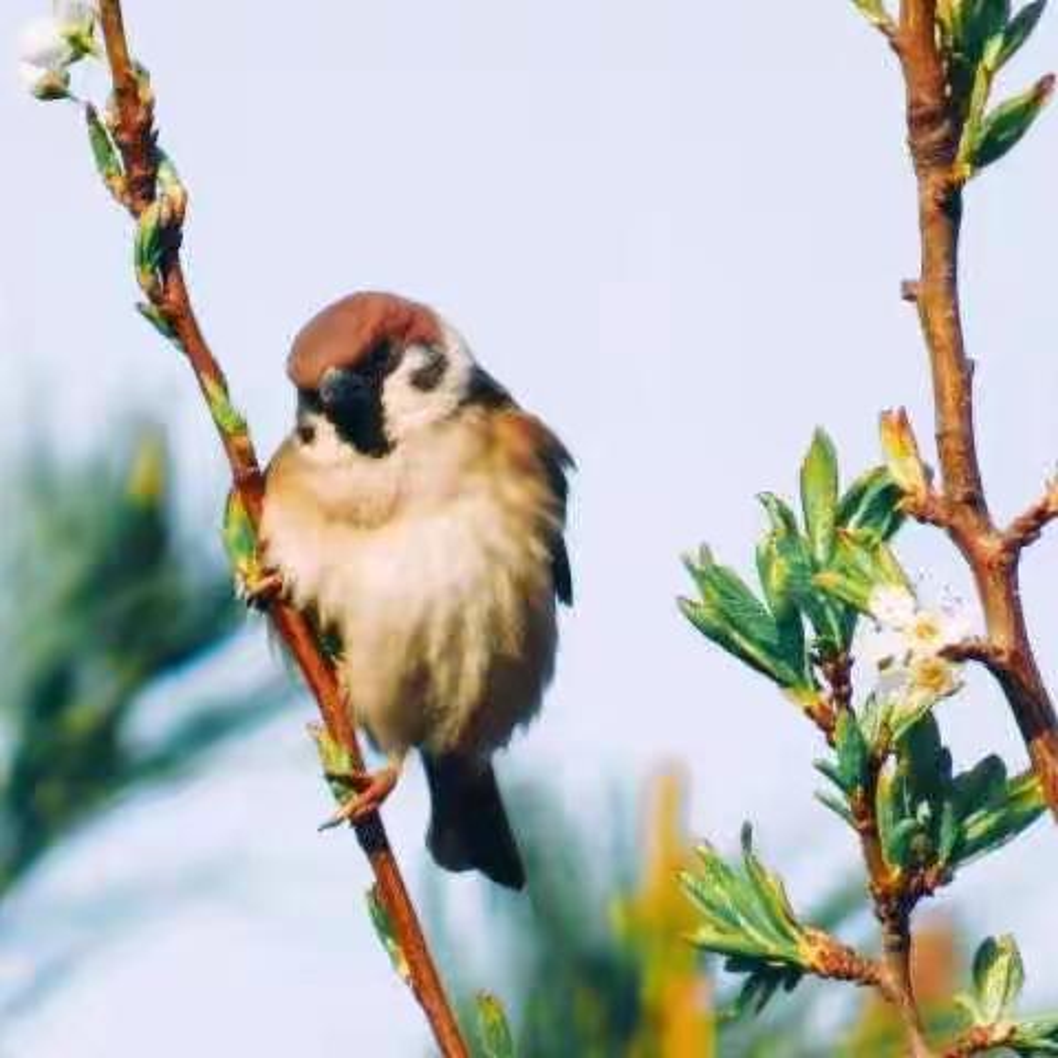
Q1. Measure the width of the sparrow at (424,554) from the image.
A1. 0.053m

